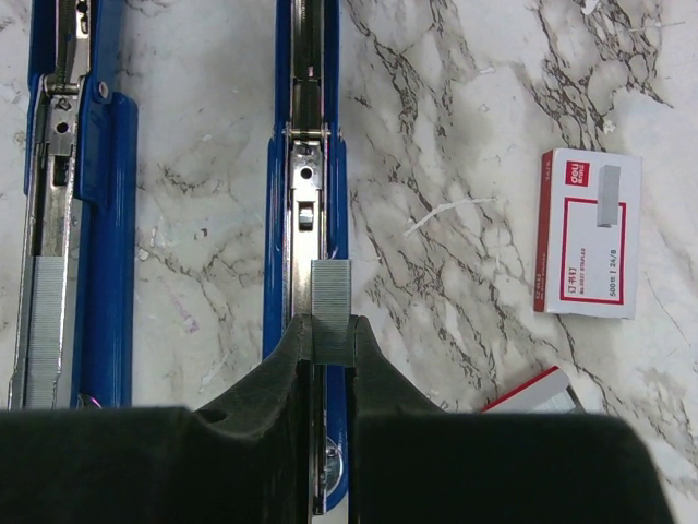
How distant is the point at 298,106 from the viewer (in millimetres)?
175

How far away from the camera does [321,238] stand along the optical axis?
17.2 centimetres

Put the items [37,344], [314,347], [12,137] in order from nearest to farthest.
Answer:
[314,347], [37,344], [12,137]

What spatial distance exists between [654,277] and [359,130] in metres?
0.144

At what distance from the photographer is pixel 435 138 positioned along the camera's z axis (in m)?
0.203

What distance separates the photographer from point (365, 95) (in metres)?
0.202

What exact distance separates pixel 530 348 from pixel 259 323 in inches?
4.51

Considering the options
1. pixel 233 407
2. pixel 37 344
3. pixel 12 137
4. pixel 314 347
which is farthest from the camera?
pixel 12 137

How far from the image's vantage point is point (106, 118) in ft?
0.595

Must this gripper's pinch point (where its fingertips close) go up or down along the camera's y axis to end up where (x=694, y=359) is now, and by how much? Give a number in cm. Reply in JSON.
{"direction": "down", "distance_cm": 2.3}

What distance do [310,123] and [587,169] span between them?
11.5 centimetres

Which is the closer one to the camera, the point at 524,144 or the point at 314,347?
the point at 314,347

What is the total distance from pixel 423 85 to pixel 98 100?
0.422 feet

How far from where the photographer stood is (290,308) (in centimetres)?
16.8

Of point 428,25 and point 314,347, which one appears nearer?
point 314,347

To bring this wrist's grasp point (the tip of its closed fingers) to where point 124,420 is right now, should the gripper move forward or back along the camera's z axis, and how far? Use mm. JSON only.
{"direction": "back", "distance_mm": 115}

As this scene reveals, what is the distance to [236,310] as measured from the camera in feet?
0.637

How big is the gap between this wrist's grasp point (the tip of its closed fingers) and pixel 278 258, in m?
0.047

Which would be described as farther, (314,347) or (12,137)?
(12,137)

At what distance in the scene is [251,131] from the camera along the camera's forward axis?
0.199m

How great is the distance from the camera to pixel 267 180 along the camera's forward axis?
0.193 m

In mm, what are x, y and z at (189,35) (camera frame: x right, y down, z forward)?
(-67, -96, 200)

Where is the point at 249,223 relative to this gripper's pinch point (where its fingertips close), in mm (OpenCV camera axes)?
(-38, -36, 47)

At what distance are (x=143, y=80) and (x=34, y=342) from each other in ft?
0.367

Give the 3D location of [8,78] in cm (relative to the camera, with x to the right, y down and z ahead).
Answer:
(-14.1, -7.6, 19.5)

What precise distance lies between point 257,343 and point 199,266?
0.130 ft

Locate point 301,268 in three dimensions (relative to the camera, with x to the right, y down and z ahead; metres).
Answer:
(-0.017, 0.002, 0.170)
